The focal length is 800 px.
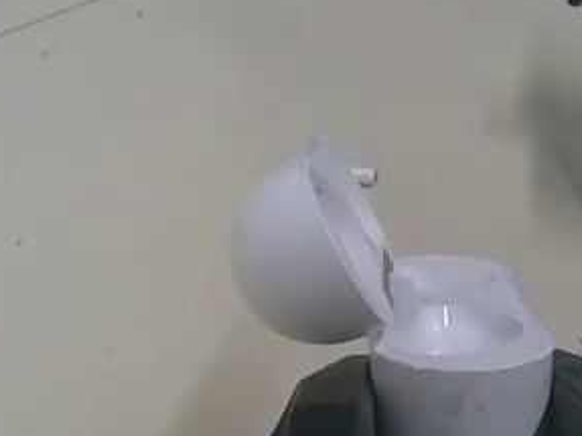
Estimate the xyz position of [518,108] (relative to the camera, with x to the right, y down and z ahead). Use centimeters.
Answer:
(11.2, -5.4, 39.6)

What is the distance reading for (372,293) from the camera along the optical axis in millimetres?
89

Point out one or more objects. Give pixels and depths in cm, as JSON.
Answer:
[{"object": "earbud case", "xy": [455, 420], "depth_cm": 7.7}]

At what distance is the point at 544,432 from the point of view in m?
0.080

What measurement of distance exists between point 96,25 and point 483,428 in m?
0.346

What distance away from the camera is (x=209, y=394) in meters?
0.202

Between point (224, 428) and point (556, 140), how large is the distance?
0.803ft

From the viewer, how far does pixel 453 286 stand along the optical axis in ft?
0.294

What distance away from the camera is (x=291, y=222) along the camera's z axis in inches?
3.43

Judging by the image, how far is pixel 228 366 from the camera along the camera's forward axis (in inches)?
8.31

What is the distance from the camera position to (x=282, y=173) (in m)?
0.090

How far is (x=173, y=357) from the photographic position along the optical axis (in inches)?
8.30

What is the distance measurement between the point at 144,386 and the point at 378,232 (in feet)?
0.404

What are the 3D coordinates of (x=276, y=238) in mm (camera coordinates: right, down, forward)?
(-1, 2, 88)
